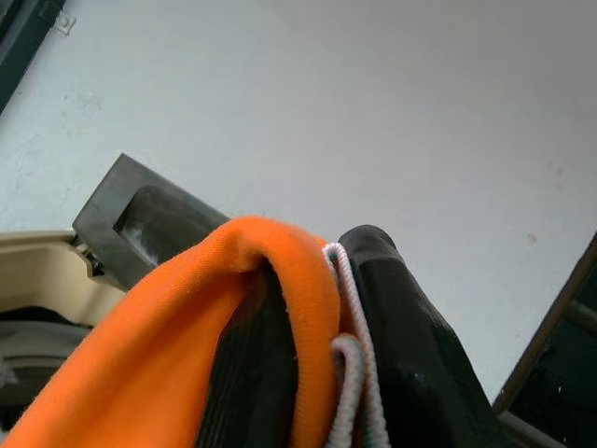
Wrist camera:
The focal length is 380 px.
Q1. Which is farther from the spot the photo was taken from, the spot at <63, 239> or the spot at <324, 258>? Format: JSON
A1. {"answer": "spot at <63, 239>"}

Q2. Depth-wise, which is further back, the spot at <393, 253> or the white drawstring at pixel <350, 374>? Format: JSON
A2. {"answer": "spot at <393, 253>"}

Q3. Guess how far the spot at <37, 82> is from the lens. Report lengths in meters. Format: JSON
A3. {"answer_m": 0.792}

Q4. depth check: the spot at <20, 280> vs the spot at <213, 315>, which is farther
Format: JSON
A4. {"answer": "spot at <20, 280>"}

